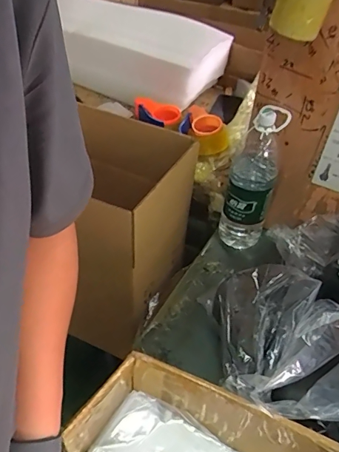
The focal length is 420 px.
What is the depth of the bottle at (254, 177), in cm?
91.9
